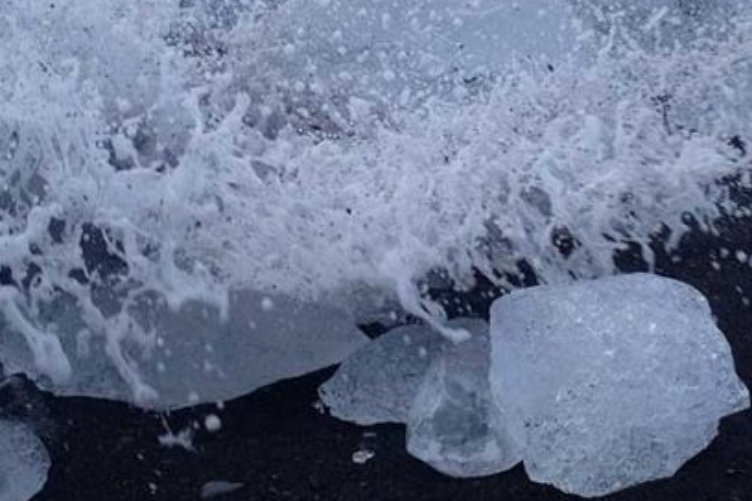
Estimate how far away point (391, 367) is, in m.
1.98
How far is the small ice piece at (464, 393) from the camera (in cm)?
186.8
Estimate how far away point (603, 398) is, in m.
1.82
